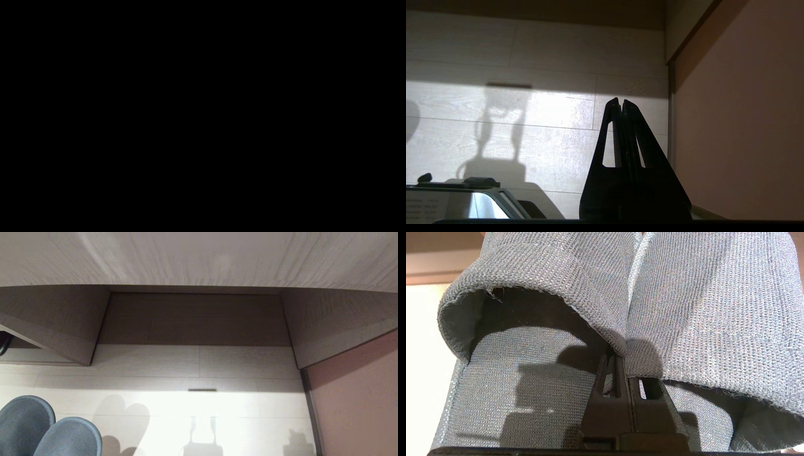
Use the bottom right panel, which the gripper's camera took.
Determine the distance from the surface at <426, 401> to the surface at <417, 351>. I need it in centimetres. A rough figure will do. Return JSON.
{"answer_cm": 18}

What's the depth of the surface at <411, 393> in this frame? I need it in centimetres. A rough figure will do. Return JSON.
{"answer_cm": 68}

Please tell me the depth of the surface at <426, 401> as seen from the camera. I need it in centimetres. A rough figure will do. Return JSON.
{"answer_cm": 67}

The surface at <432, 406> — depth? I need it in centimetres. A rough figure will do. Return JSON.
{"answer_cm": 67}

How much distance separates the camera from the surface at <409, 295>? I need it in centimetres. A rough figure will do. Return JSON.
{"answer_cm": 73}

